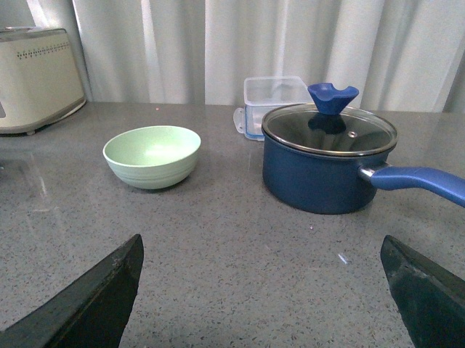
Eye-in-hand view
Check whether the green bowl at (152, 157) lies right of the TCP. Return a boolean.
False
What is the remaining forward travel for the fingers to reach the green bowl at (152, 157), in cm?
About 34.7 centimeters.
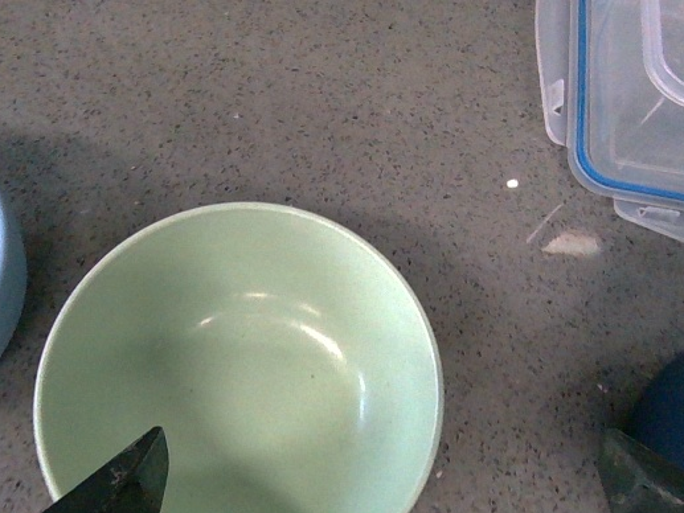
Check whether the green bowl at (244, 327) lies right of the TCP. Return a boolean.
False
What is the remaining forward travel for the fingers to reach the green bowl at (244, 327), in cm?
About 12.5 centimeters.
